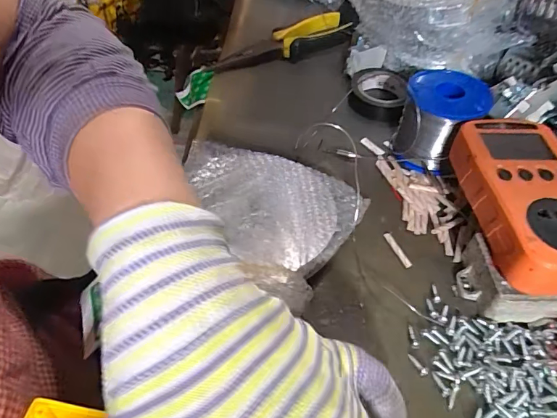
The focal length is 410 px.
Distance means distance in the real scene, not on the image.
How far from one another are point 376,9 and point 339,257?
0.247 m

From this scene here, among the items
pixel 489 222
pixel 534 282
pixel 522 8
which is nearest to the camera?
pixel 534 282

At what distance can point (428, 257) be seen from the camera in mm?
300

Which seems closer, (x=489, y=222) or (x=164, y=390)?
(x=164, y=390)

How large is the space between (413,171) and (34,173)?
1.190 m

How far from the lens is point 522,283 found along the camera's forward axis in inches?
9.15

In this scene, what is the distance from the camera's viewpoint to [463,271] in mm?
283

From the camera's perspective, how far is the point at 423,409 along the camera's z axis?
0.234 meters

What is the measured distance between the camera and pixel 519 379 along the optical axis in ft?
0.790

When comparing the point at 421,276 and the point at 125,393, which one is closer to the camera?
the point at 125,393

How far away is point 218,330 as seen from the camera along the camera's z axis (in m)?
0.140

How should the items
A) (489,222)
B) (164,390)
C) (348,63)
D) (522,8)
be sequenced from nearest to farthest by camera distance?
(164,390) → (489,222) → (522,8) → (348,63)

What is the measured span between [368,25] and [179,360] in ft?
1.244

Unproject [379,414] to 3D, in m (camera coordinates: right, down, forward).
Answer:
(0.049, 0.099, 0.201)

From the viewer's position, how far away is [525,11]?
327 millimetres

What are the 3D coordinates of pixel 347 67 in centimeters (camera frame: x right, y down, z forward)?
(7.5, -15.1, 42.6)

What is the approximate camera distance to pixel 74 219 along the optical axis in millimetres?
1245

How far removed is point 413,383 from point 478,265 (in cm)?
8.7

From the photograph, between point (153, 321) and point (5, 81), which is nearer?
point (153, 321)

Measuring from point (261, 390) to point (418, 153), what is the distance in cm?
25.9

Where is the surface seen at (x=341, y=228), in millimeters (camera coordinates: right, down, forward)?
(45, 13, 288)

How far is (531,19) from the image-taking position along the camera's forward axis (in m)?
0.326

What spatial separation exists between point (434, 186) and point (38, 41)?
29.6 cm
